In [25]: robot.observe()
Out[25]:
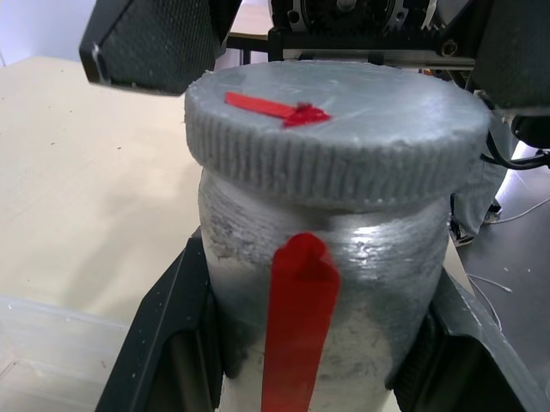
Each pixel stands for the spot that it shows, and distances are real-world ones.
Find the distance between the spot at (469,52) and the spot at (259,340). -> 95 millimeters.
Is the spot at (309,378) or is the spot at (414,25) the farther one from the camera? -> The spot at (414,25).
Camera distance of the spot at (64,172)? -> 395 millimeters.
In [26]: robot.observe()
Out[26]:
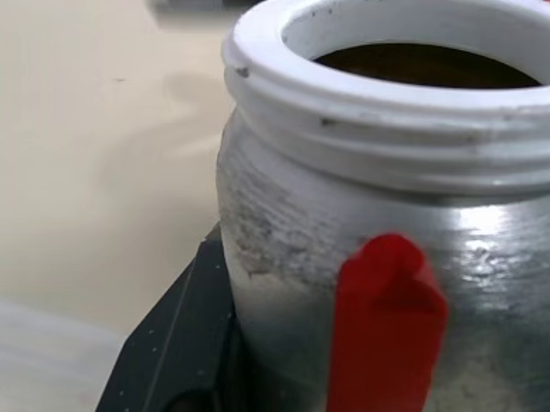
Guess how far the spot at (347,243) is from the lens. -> 54 millimeters.
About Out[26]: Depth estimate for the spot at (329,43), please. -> 66 millimeters.
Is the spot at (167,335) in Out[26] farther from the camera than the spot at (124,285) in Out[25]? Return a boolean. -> False
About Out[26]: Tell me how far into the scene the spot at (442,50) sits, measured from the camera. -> 67 millimeters.
